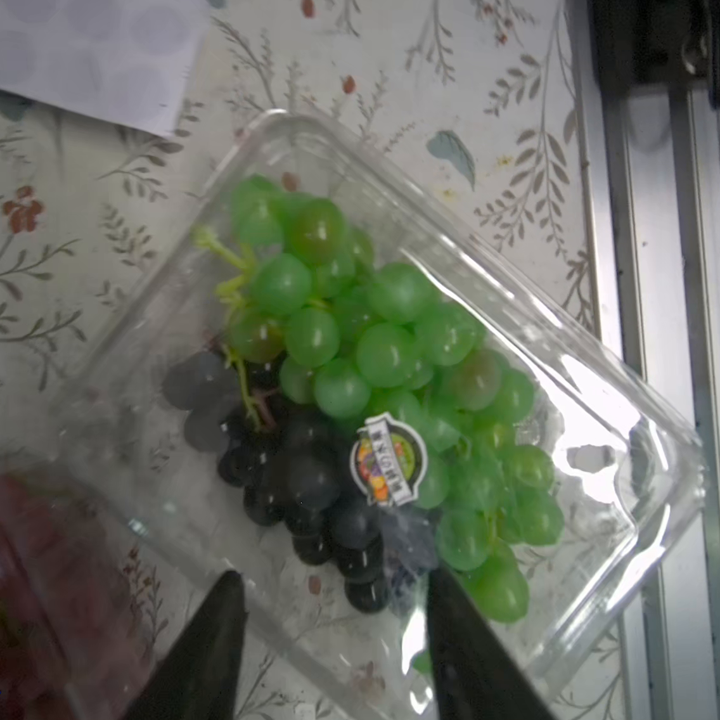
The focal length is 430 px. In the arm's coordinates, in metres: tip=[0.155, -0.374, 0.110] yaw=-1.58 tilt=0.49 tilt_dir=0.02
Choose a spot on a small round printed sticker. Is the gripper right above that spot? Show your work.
Small round printed sticker: pixel (387, 457)
Going straight down, the gripper lands at: (334, 512)
Offset right in the image: about 0.016 m
Offset up in the image: about 0.022 m
Image right, in the arm's axes = (cos(yaw), sin(yaw)) = (cos(-1.58), sin(-1.58)) = (-0.009, -1.000)
Image up, in the arm's axes = (-sin(yaw), cos(yaw)) = (1.000, -0.009)
Move = offset right * image right + offset up * image up = 0.016 * (-0.009, -1.000) + 0.022 * (1.000, -0.009) = (0.022, -0.016) m
Target = tip + move = (0.155, -0.374) + (0.022, -0.016) = (0.177, -0.390) m
Distance to move = sqrt(0.022^2 + (-0.016)^2) = 0.027 m
Lined up (within 0.02 m)? 0.027 >= 0.02, so no
